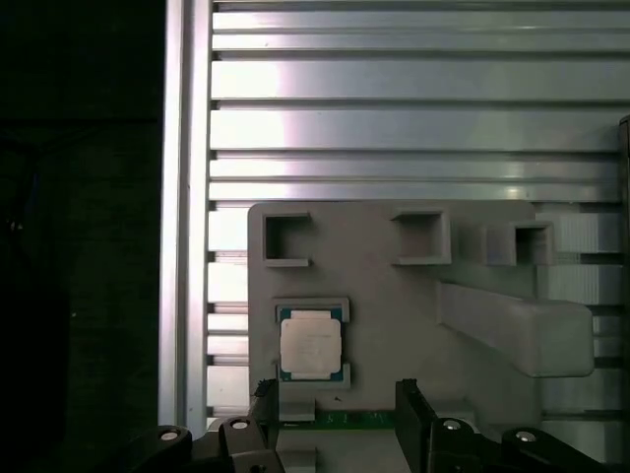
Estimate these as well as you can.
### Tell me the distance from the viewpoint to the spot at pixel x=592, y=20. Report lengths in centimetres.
Approx. 30.1 centimetres.

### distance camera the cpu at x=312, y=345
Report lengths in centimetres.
Approx. 27.7 centimetres.

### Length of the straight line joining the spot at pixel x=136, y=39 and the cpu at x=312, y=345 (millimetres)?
Approx. 1233 millimetres.

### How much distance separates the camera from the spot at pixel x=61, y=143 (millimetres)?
Approx. 1119 millimetres.

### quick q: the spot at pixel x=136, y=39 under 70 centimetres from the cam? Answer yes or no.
No.

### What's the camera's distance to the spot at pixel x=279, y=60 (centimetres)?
Approx. 30.8 centimetres.

